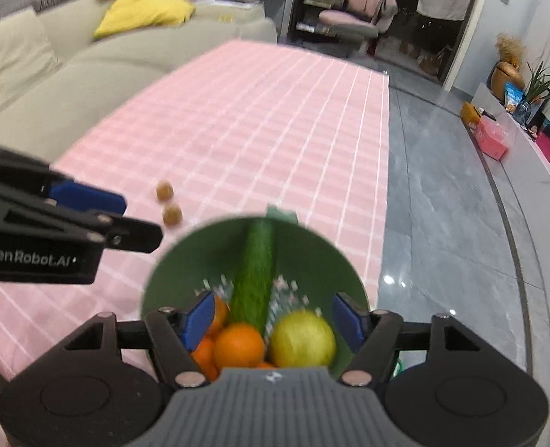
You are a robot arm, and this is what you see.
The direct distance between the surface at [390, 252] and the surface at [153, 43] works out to 1.169 m.
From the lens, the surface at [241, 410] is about 0.045 m away.
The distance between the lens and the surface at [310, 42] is 2.217 m.
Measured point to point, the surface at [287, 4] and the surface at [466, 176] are 2.259 m apart.
